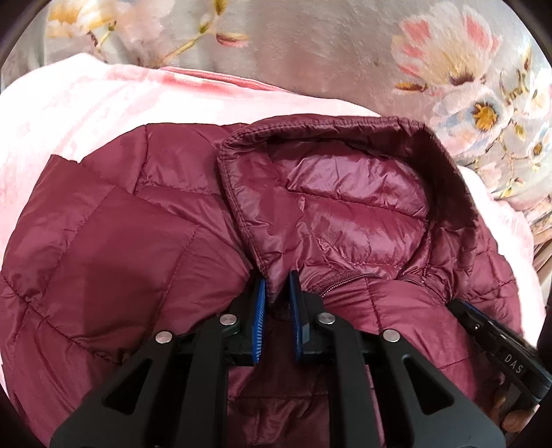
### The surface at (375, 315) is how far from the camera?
0.111 m

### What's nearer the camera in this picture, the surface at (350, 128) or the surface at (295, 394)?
The surface at (295, 394)

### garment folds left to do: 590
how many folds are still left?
590 folds

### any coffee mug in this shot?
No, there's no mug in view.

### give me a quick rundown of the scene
A shiny maroon padded jacket is spread out on pale floral fabric. Two dark gripper fingers reach in from the bottom around the middle of it, and another black gripper or tool is at the lower right edge.

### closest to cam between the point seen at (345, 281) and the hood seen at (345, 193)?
The point seen at (345, 281)

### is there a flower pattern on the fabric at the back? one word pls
Yes

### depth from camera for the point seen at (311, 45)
0.192 m

